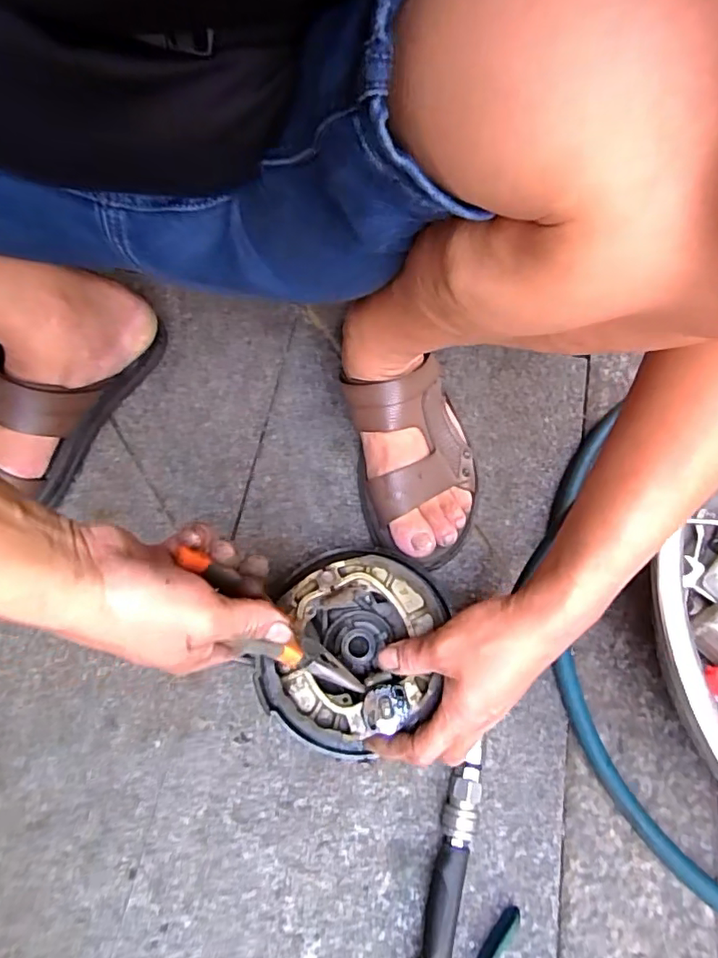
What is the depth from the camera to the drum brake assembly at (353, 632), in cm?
41.3
